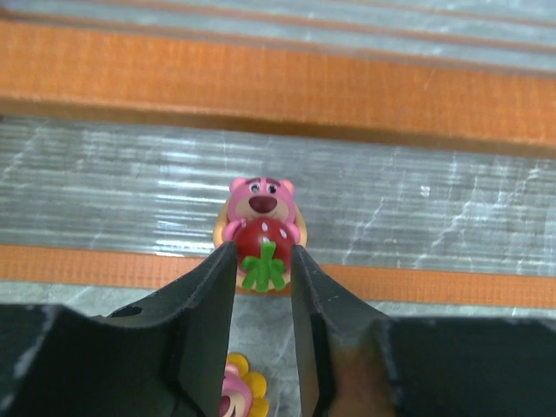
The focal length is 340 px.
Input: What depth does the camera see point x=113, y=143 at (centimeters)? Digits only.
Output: 23.6
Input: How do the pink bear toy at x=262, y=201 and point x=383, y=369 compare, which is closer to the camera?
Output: point x=383, y=369
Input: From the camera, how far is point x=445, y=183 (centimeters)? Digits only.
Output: 25.3
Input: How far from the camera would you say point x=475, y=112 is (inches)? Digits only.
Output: 3.3
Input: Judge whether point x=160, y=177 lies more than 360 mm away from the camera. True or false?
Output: false
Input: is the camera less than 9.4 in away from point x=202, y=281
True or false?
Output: true
